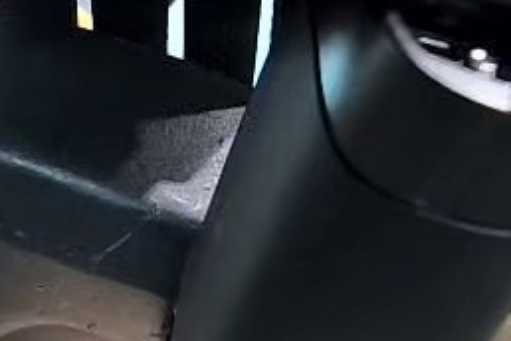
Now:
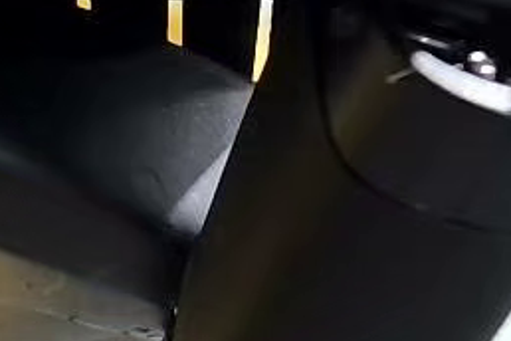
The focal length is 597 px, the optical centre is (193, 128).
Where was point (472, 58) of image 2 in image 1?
on the gripper
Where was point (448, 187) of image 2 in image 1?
on the gripper
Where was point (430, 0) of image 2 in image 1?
on the gripper
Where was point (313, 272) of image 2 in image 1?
on the gripper
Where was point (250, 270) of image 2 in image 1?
on the gripper
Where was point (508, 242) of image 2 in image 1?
on the gripper
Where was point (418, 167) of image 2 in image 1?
on the gripper
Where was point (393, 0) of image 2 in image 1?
on the gripper
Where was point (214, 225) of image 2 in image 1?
on the gripper
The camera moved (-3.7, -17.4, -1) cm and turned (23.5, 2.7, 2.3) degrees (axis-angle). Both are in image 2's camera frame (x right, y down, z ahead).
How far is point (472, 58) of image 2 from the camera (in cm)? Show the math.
Match in image 1: it moves with the camera, so can't triangulate
Estimated depth ≈ 7.0 cm
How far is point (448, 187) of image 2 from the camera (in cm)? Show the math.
Match in image 1: it moves with the camera, so can't triangulate
Estimated depth ≈ 7.1 cm
